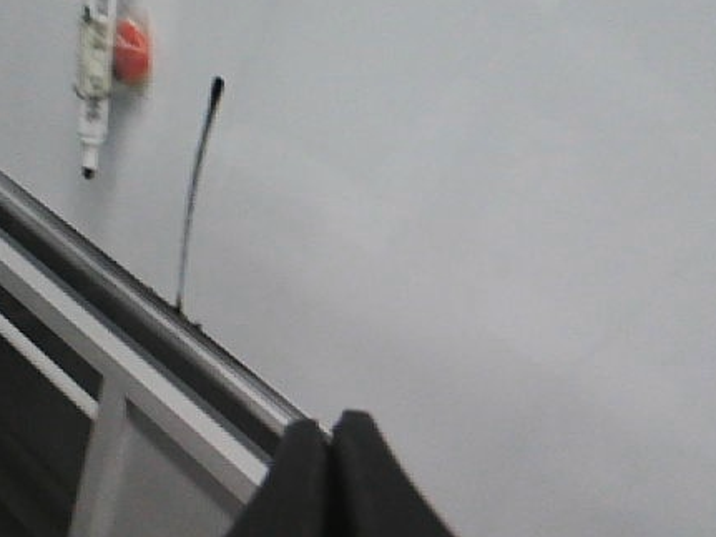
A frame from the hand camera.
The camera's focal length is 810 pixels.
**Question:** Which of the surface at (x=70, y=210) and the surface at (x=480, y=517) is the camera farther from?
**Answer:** That would be the surface at (x=70, y=210).

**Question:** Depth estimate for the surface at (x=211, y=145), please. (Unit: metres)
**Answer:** Close to 0.38 m.

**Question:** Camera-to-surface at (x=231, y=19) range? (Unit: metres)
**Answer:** It's 0.35 m away.

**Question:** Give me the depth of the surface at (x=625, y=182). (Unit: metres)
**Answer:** That's 0.27 m.

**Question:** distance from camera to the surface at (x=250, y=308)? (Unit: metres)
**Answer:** Its depth is about 0.39 m.

